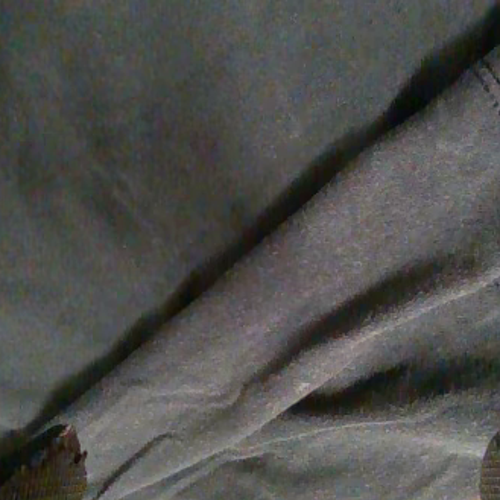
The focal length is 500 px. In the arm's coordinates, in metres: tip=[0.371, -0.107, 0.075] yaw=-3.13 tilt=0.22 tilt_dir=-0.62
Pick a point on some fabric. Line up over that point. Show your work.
Fabric: pixel (292, 240)
Going straight down, the gripper lands at: (324, 314)
Offset right in the image ~ -0.011 m
Offset up in the image ~ 0.024 m
Image right, in the arm's axes = (cos(yaw), sin(yaw)) = (cos(-3.13), sin(-3.13)) = (-1.000, -0.012)
Image up, in the arm's axes = (-sin(yaw), cos(yaw)) = (0.012, -1.000)
Move = offset right * image right + offset up * image up = -0.011 * (-1.000, -0.012) + 0.024 * (0.012, -1.000) = (0.011, -0.024) m
Target = tip + move = (0.371, -0.107) + (0.011, -0.024) = (0.382, -0.131) m
Length of the move = sqrt(0.011**2 + (-0.024)**2) = 0.026 m
Lined up to begin with (within 0.02 m)? 0.026 >= 0.02, so no
